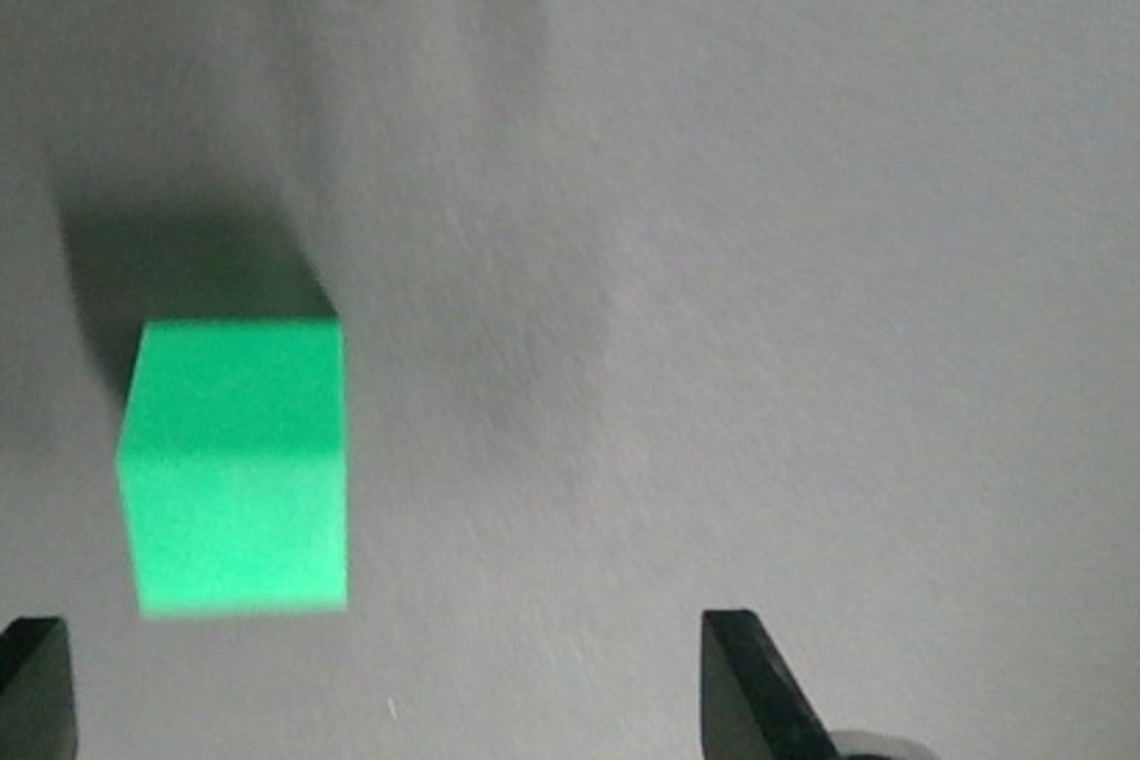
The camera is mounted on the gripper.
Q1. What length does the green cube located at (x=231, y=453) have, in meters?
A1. About 0.049 m

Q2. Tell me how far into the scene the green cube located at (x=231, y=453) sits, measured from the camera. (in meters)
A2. About 0.166 m

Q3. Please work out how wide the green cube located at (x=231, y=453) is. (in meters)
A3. About 0.034 m

